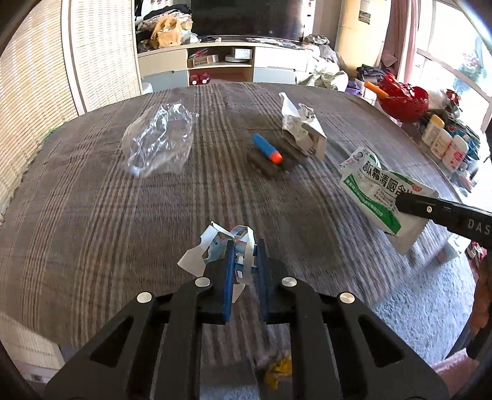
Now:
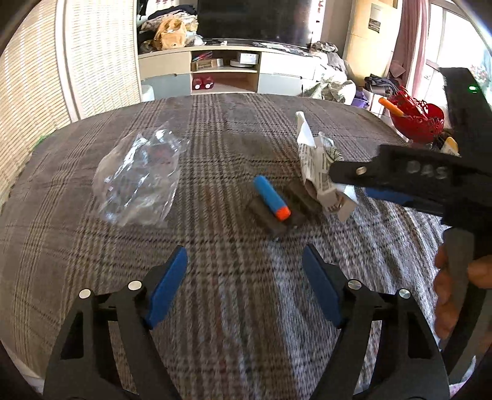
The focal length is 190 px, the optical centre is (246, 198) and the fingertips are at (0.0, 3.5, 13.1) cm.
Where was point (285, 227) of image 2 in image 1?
[278, 169]
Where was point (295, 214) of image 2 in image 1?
[285, 160]
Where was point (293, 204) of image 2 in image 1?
[284, 154]
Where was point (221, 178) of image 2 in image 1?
[225, 141]
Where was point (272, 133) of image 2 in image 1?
[266, 111]
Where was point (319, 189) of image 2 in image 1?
[296, 137]
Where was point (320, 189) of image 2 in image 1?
[298, 137]
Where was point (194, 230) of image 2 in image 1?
[206, 175]
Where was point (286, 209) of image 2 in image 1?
[278, 153]
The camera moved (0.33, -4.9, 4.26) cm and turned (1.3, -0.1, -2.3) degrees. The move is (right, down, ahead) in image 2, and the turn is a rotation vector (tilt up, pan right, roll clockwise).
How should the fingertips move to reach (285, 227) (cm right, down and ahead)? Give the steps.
In image 1: (278, 169)
Lens distortion: small
Corrected for the turn = (278, 169) rotated by (-1.3, 0.1, 2.3) degrees = (279, 175)
Disparity in y = 175 - 227 = -52 px
Pixels from centre = 175 - 198 = -23 px
Depth = (focal length * move down - pixels from centre * move ahead) / disparity = (190 * (-4.9) - (-23) * 4.26) / (-52) = (-931 - (-97.98)) / (-52) = -833.02 / (-52) = 16.0 cm
Right of the camera = (x - centre x) * depth / focal length = (285 - 246) * 16.0 / 190 = 3.3 cm
Down from the camera = (y - centre y) * depth / focal length = (227 - 198) * 16.0 / 190 = 2.4 cm
From the fingertips = (right, down, depth) - fingertips = (3.3, 2.4, 16.0) - (0.0, 3.5, 13.1) = (3.3, -1.1, 2.9) cm
Between the fingers? no
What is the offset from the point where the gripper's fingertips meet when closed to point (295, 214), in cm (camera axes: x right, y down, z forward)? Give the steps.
In image 1: (285, 160)
Lens distortion: small
Corrected for the turn = (285, 160) rotated by (-1.3, 0.1, 2.3) degrees = (287, 166)
Disparity in y = 166 - 214 = -48 px
Pixels from centre = 166 - 198 = -32 px
Depth = (focal length * move down - pixels from centre * move ahead) / disparity = (190 * (-4.9) - (-32) * 4.26) / (-48) = (-931 - (-136.32)) / (-48) = -794.68 / (-48) = 16.6 cm
Right of the camera = (x - centre x) * depth / focal length = (295 - 246) * 16.6 / 190 = 4.3 cm
Down from the camera = (y - centre y) * depth / focal length = (214 - 198) * 16.6 / 190 = 1.4 cm
From the fingertips = (right, down, depth) - fingertips = (4.3, 1.4, 16.6) - (0.0, 3.5, 13.1) = (4.3, -2.1, 3.5) cm
Between the fingers? no
